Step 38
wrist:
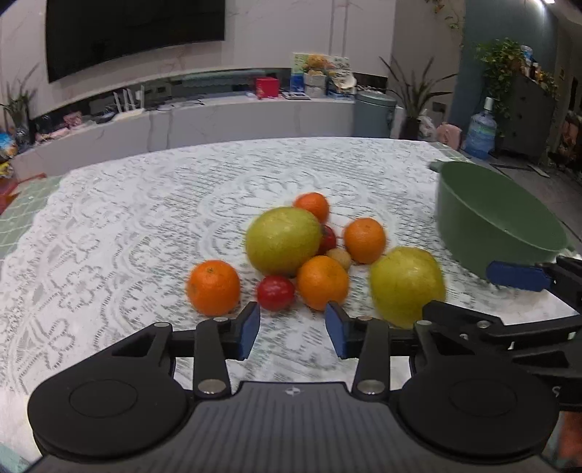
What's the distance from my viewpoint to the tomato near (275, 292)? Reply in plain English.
217 millimeters or so.
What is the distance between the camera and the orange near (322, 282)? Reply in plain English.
Somewhere near 211 millimeters.
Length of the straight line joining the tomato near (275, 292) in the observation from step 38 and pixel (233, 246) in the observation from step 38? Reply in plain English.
They're about 96 millimeters apart.
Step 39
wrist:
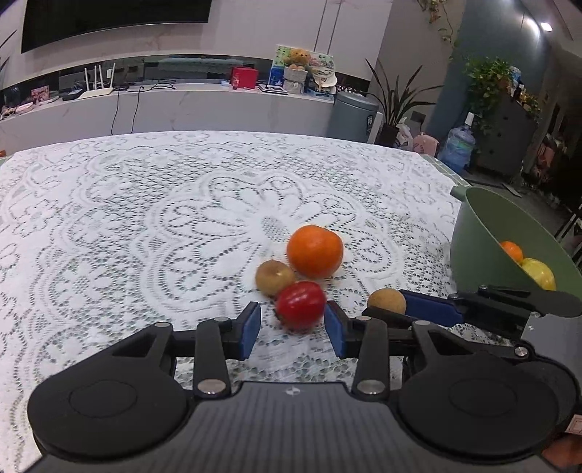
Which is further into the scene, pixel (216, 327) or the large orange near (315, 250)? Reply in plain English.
The large orange near (315, 250) is deeper.
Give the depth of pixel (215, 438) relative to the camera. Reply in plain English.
Roughly 43 millimeters from the viewpoint.
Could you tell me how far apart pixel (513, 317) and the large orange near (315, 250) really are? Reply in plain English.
Best guess: 146 millimeters.
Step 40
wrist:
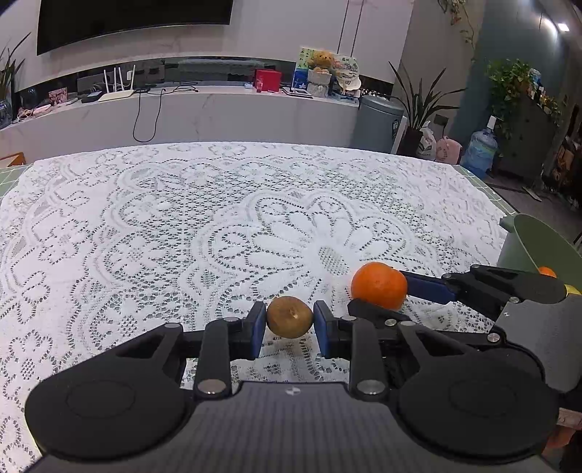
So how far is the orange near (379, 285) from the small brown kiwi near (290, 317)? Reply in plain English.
I'd say 76 millimeters.
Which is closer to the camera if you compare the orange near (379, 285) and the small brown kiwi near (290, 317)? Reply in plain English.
I'd say the small brown kiwi.
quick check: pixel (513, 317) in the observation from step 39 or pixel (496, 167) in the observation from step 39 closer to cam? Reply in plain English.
Pixel (513, 317) in the observation from step 39 is in front.
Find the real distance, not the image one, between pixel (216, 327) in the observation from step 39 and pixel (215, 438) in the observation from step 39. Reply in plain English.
59 millimeters or so.
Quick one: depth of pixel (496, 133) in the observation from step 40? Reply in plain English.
Close to 1862 millimeters.
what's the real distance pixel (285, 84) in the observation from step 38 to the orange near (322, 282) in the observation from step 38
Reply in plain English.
Around 1813 millimeters.
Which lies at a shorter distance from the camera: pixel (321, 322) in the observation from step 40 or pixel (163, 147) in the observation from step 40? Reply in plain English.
The closer one is pixel (321, 322) in the observation from step 40.
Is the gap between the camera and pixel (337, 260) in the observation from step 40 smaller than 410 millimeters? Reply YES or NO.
YES
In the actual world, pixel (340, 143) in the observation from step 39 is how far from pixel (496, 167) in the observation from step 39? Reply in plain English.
Estimated: 2946 millimeters.
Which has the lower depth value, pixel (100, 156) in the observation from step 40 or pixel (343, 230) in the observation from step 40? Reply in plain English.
That would be pixel (343, 230) in the observation from step 40.
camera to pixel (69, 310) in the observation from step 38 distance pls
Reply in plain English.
Depth: 201 millimeters.
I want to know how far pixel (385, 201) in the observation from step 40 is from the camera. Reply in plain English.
The camera is 357 millimeters from pixel (385, 201) in the observation from step 40.
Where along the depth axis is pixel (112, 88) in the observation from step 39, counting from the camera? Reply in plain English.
Somewhere near 1090 millimeters.
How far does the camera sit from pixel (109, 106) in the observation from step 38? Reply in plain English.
Around 1319 millimeters.
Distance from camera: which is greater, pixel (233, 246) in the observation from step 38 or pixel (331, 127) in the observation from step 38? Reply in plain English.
That's pixel (331, 127) in the observation from step 38.
